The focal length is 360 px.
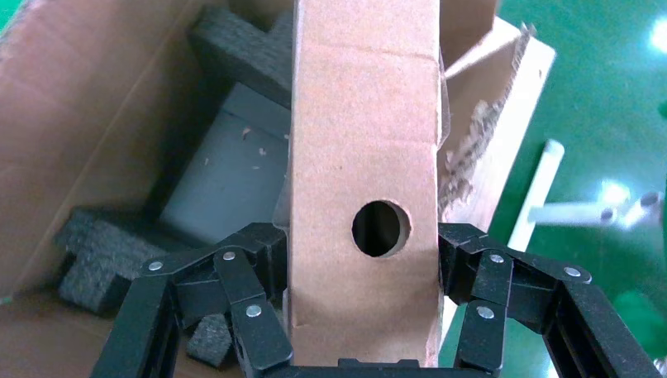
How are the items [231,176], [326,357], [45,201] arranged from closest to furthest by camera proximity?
1. [326,357]
2. [45,201]
3. [231,176]

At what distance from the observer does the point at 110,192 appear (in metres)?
0.399

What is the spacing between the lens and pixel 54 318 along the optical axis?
13.30 inches

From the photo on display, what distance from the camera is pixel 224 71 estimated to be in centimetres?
44.3

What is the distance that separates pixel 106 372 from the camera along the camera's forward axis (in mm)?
71

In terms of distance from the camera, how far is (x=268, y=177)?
492 millimetres

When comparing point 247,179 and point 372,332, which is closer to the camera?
point 372,332

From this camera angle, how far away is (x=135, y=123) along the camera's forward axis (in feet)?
1.256

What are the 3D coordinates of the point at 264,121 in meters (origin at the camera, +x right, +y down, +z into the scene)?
(-0.092, -0.091, 0.486)

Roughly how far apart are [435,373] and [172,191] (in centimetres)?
47.2

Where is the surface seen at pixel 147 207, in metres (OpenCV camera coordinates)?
(-0.241, 0.024, 0.469)

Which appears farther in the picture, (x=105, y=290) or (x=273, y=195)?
(x=273, y=195)

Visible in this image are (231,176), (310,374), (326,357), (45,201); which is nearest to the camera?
(310,374)

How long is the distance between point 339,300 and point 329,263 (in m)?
0.013

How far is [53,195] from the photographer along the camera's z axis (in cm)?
32.2

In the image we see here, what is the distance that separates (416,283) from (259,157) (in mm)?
396

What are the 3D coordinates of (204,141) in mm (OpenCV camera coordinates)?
(-171, -62, 481)

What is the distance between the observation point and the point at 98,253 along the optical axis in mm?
356

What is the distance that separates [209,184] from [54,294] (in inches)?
7.92

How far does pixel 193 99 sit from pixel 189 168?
89 millimetres

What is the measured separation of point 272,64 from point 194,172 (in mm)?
182

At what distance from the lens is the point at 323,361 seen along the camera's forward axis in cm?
12.1
